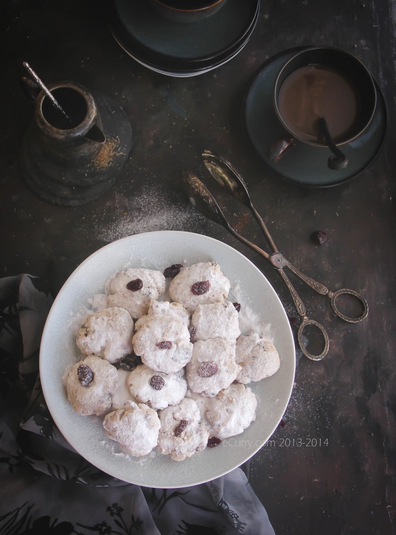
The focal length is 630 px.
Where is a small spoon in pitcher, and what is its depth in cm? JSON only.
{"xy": [45, 90], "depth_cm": 59.0}
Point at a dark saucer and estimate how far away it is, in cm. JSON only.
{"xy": [303, 153], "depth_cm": 65.2}
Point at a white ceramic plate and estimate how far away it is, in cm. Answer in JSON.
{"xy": [68, 355], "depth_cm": 59.4}
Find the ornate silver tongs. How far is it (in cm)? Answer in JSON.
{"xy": [275, 258], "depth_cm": 66.8}
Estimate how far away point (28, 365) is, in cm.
63.2
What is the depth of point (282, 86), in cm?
65.2
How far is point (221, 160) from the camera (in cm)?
67.7
